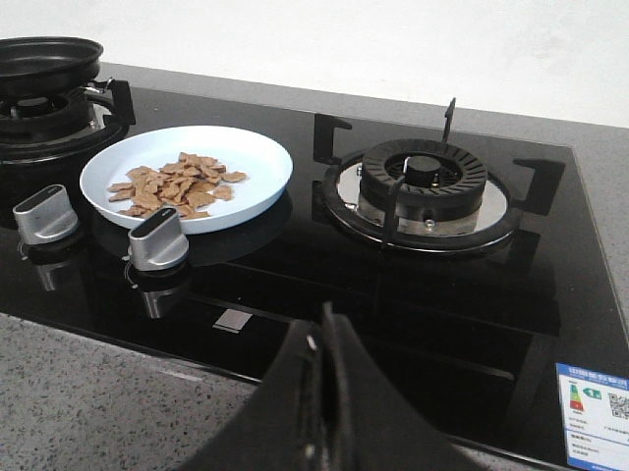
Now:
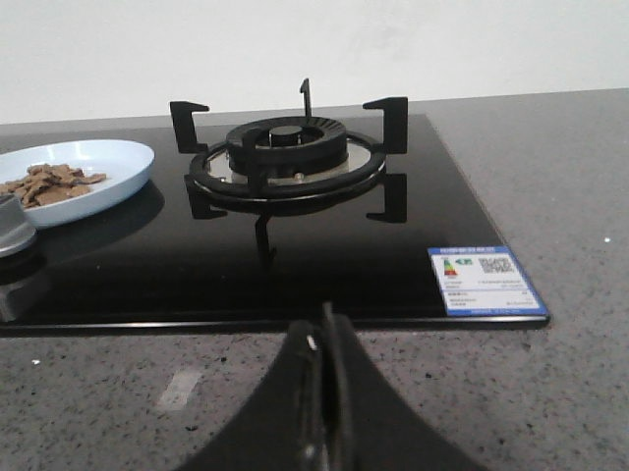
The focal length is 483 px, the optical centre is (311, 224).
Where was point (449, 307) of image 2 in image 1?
[570, 454]
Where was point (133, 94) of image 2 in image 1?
[270, 62]
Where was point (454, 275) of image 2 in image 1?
[580, 409]
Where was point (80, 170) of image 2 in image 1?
[223, 166]
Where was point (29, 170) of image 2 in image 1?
[181, 160]
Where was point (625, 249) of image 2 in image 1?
out of view
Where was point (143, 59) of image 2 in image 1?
[288, 30]
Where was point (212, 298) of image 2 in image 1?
hidden
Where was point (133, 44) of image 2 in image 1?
[280, 14]
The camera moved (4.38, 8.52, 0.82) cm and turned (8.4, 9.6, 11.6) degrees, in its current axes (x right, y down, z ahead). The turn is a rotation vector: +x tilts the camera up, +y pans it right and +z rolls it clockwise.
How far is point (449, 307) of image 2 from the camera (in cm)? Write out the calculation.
Match in image 1: (570, 454)
Lens distortion: small
Corrected for the turn = (570, 454) rotated by (-8.4, -9.6, -11.6) degrees = (535, 473)
Disparity in y = 473 − 307 = 166 px
Pixels from centre = 473 − 224 = 249 px
Depth = (focal length × move down − pixels from centre × move ahead) / disparity = (483 × 8.52 − 249 × 0.82) / 166 = (4115.16 − 204.18) / 166 = 3910.98 / 166 = 23.6 cm
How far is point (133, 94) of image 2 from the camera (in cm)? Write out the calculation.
Match in image 1: (270, 62)
Lens distortion: small
Corrected for the turn = (270, 62) rotated by (-8.4, -9.6, -11.6) degrees = (165, 153)
Disparity in y = 153 − 94 = 59 px
Pixels from centre = 153 − 224 = -71 px
Depth = (focal length × move down − pixels from centre × move ahead) / disparity = (483 × 8.52 − (-71) × 0.82) / 59 = (4115.16 − (-58.22)) / 59 = 4173.38 / 59 = 70.7 cm
